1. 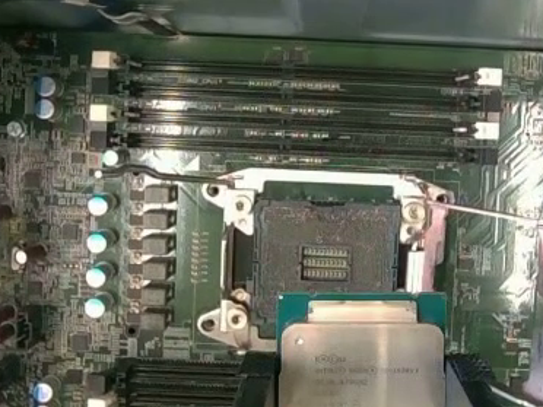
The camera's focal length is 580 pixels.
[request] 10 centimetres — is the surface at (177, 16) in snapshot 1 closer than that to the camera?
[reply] no
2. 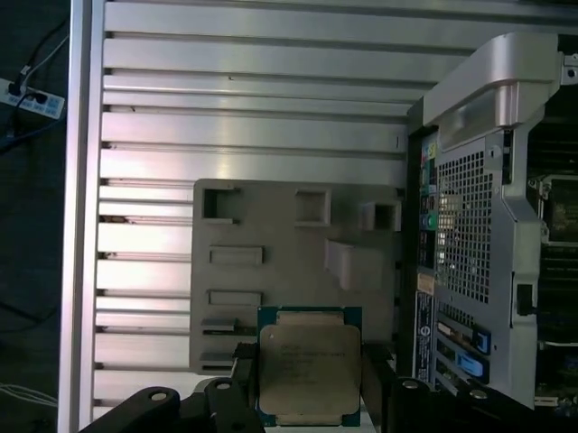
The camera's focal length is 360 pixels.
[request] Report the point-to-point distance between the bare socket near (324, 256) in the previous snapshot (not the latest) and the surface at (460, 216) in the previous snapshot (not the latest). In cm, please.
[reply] 5.9
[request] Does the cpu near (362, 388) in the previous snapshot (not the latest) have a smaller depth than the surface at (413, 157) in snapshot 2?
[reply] yes
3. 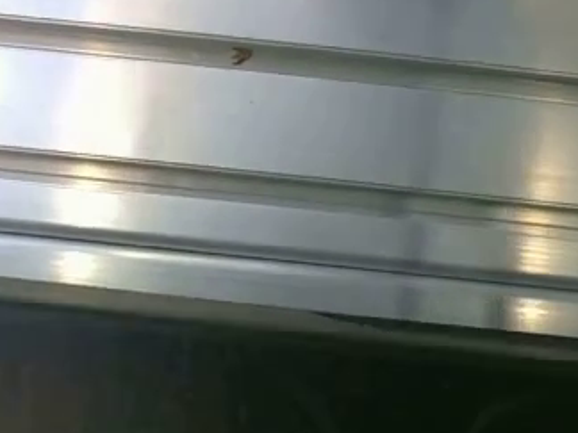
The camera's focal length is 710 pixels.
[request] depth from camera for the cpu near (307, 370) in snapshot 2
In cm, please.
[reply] 14.5
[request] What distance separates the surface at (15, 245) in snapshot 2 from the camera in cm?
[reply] 115.6
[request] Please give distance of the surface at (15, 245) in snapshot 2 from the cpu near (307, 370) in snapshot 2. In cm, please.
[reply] 135.5
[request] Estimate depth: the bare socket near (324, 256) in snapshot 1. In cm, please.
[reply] 23.9
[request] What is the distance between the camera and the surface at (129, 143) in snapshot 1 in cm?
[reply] 23.9
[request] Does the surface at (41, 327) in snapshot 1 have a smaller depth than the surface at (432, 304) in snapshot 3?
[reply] no
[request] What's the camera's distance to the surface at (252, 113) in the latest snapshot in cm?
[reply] 22.2
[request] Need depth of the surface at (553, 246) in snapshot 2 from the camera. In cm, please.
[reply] 37.6
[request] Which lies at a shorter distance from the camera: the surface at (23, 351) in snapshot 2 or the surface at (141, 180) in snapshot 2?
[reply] surface at (141, 180) in snapshot 2
